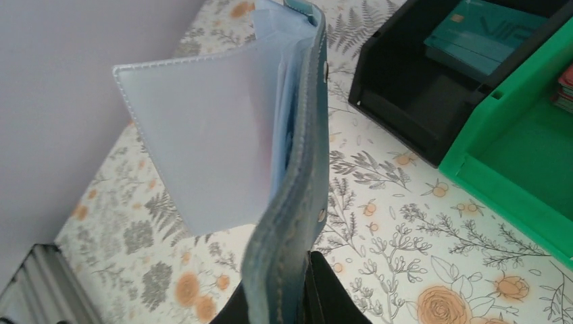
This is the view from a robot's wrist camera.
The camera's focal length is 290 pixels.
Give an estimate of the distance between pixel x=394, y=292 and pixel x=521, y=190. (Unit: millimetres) Looks like 133 mm.
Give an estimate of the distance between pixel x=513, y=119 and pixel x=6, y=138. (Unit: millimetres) Looks like 710 mm.
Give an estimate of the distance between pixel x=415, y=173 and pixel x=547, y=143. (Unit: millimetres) Looks like 109 mm.
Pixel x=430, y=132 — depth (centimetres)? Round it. Looks like 26 cm.
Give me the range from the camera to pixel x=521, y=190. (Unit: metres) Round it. It's roughly 0.21 m from the lens.
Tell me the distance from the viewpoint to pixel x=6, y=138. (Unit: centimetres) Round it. The camera is 48 cm from pixel x=6, y=138.
